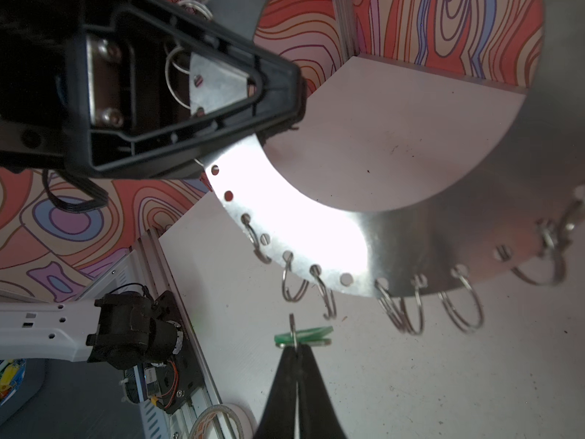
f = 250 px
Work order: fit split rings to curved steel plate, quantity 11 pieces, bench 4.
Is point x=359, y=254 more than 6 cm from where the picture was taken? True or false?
true
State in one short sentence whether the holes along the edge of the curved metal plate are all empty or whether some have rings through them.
Some of the holes have metal rings hanging through them.
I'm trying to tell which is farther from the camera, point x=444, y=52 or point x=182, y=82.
point x=444, y=52
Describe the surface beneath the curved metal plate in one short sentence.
It is a plain, pale tabletop with a few small specks on it.
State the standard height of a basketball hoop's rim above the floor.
10 feet (about 3.05 m)
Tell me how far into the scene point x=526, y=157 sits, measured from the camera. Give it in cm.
6.6 cm
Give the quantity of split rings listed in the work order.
11 pieces
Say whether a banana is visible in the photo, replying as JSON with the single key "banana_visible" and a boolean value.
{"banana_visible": false}
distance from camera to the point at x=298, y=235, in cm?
9.1 cm
